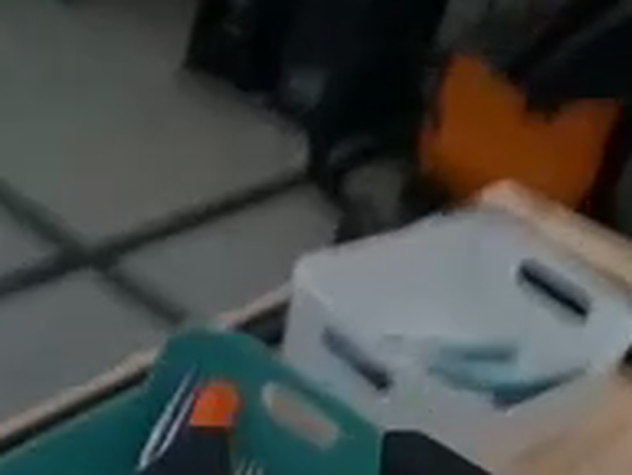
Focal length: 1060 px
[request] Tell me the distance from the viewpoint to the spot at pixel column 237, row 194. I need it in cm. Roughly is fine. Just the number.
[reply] 277
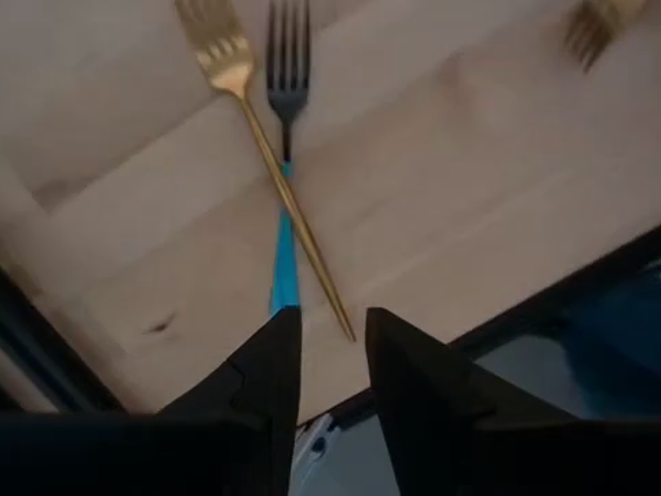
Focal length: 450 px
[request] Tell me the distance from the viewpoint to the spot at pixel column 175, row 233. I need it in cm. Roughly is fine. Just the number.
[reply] 26
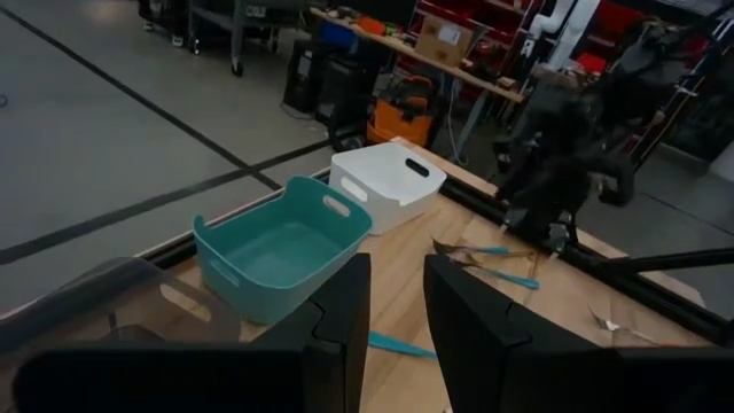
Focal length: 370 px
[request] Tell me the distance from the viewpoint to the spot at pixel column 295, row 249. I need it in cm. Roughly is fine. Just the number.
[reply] 52
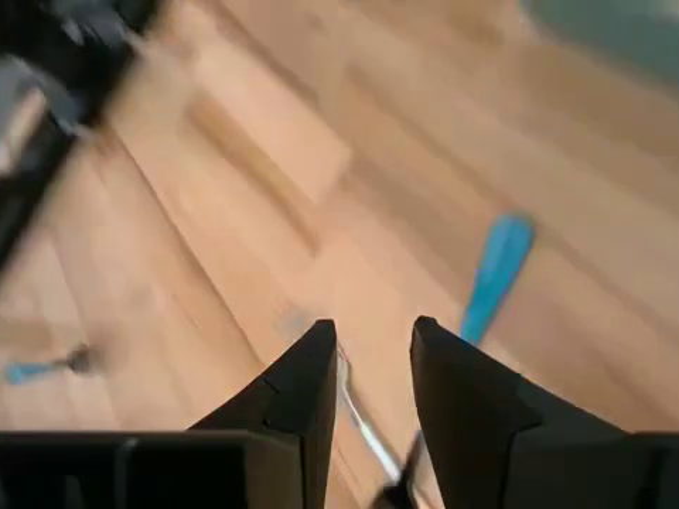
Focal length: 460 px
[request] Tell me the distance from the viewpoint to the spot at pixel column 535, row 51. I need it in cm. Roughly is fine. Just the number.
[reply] 23
